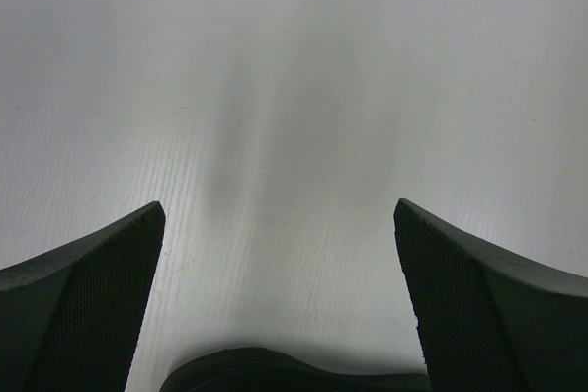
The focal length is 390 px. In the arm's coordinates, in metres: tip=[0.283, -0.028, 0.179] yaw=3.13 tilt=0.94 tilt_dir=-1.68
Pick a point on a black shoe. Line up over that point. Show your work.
Black shoe: at (240, 371)
Where the gripper would land: (250, 193)
Error right in the picture ≈ -0.008 m
Error up in the picture ≈ -0.132 m
Picture right, in the arm's axes = (cos(yaw), sin(yaw)) = (cos(3.13), sin(3.13)) = (-1.000, 0.012)
Picture up, in the arm's axes = (-sin(yaw), cos(yaw)) = (-0.012, -1.000)
Move = error right * picture right + error up * picture up = -0.008 * (-1.000, 0.012) + (-0.132) * (-0.012, -1.000) = (0.010, 0.132) m
Goal = tip + move = (0.283, -0.028) + (0.010, 0.132) = (0.293, 0.104) m
Length of the move = sqrt(0.010^2 + 0.132^2) = 0.132 m
Lined up before moving (within 0.02 m)? 0.132 >= 0.02, so no
